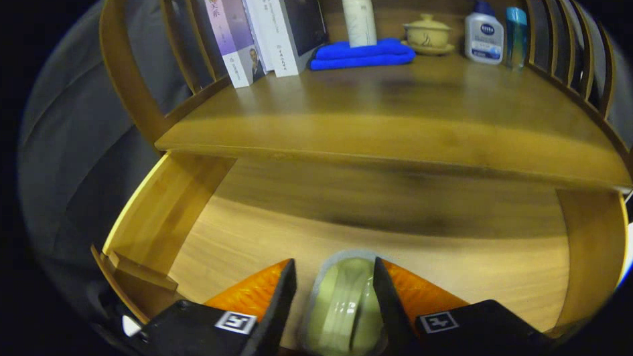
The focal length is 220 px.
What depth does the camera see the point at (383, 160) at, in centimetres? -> 11.6 centimetres
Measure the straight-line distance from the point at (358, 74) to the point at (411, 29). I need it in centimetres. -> 14.6 centimetres
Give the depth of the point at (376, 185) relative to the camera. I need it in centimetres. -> 23.0 centimetres
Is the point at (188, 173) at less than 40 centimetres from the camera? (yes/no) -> Yes
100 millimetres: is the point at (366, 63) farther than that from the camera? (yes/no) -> Yes
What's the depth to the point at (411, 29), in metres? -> 0.226 metres
